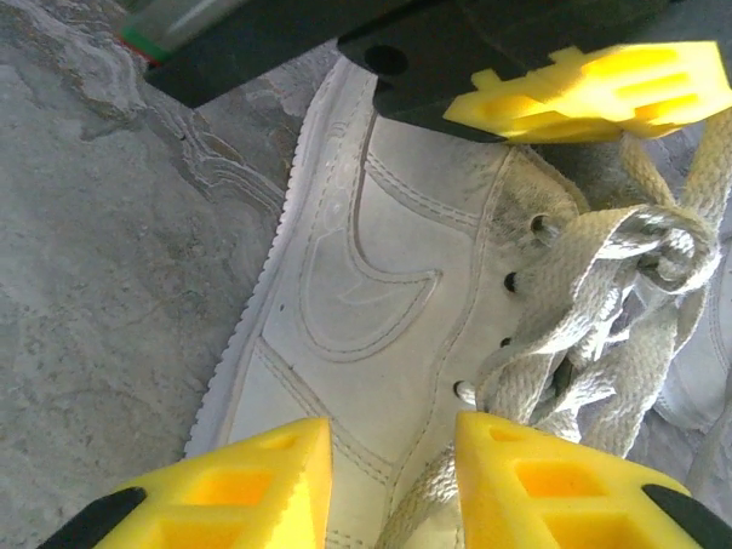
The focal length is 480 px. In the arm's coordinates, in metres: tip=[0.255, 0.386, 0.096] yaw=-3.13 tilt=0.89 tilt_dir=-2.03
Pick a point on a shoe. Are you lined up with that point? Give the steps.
Shoe: pixel (693, 398)
Going straight down, the gripper lands at: (365, 436)
Gap right in the picture ≈ 0.203 m
Gap up in the picture ≈ 0.009 m
Picture right, in the arm's axes = (cos(yaw), sin(yaw)) = (cos(-3.13), sin(-3.13)) = (-1.000, -0.012)
Picture up, in the arm's axes = (-sin(yaw), cos(yaw)) = (0.012, -1.000)
Move = gap right · picture right + gap up · picture up = 0.203 · (-1.000, -0.012) + 0.009 · (0.012, -1.000) = (-0.203, -0.011) m
Goal = tip + move = (0.255, 0.386) + (-0.203, -0.011) = (0.052, 0.375) m
Distance to move = √((-0.203)² + (-0.011)²) = 0.203 m
Lined up (within 0.02 m)? 0.203 ≥ 0.02, so no
